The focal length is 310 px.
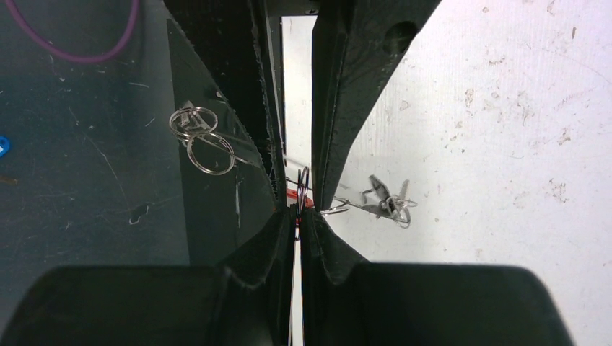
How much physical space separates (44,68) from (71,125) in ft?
0.241

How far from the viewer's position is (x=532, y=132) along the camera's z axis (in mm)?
388

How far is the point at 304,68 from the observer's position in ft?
1.233

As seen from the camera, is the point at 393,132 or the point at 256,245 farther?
the point at 393,132

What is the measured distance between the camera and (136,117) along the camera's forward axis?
38.6cm

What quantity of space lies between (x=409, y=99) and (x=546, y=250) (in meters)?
0.279

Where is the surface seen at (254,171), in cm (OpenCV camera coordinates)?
(-6.2, -0.1, 39.5)

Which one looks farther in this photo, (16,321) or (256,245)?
(256,245)

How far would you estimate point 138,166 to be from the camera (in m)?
0.397

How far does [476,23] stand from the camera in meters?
0.366

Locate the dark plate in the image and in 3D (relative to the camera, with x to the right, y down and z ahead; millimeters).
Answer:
(86,216), at (-287, 58, 410)

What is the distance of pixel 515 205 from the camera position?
1.328 feet

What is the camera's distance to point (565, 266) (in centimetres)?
42.0

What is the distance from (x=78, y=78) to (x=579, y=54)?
608mm

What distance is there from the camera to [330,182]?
0.383 ft

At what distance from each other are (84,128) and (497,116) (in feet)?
1.695

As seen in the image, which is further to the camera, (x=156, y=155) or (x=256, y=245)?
(x=156, y=155)

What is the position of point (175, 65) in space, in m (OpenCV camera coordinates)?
(-0.153, -0.128, 0.372)
